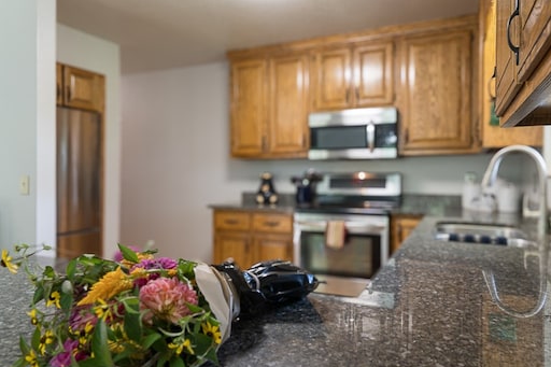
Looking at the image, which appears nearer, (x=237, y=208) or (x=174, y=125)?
(x=237, y=208)

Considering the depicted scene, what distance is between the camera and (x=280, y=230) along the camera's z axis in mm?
2974

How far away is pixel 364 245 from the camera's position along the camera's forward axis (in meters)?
2.66

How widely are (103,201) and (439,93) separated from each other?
277 cm

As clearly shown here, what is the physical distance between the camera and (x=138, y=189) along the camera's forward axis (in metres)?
4.29

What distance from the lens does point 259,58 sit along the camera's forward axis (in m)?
3.26

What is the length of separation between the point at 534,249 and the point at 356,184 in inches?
73.4

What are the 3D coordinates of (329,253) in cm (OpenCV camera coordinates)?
(42, 53, 277)

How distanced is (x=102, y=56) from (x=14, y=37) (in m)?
1.24

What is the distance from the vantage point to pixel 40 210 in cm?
218

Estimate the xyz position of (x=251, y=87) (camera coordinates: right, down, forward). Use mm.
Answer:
(-216, -874, 3324)

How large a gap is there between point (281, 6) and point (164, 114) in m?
2.16

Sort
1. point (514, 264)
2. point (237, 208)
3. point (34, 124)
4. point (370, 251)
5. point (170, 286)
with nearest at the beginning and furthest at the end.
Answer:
1. point (170, 286)
2. point (514, 264)
3. point (34, 124)
4. point (370, 251)
5. point (237, 208)

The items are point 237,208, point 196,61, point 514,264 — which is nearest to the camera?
point 514,264

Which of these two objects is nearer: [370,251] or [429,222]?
[429,222]

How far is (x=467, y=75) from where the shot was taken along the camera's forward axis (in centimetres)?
258

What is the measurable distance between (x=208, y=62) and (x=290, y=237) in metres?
2.03

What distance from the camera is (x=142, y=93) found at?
13.8 ft

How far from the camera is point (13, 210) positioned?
6.63ft

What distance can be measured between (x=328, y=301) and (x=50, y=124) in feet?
6.86

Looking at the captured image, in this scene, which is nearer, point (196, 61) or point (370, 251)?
point (370, 251)

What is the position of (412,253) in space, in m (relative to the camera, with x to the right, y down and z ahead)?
(0.51, 0.26, 1.34)

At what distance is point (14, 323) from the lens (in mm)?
726
